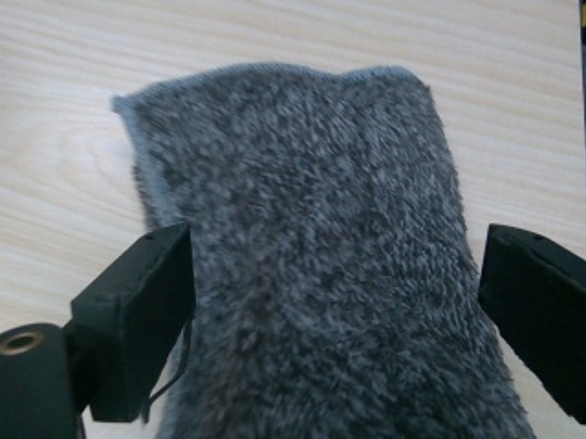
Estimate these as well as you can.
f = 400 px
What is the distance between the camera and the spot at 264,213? 5.5 inches
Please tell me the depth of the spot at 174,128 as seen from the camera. 6.1 inches
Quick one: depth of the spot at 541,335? 3.0 inches
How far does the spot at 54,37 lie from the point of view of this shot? 7.5 inches
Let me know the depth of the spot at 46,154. 6.5 inches
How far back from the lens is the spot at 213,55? 7.6 inches
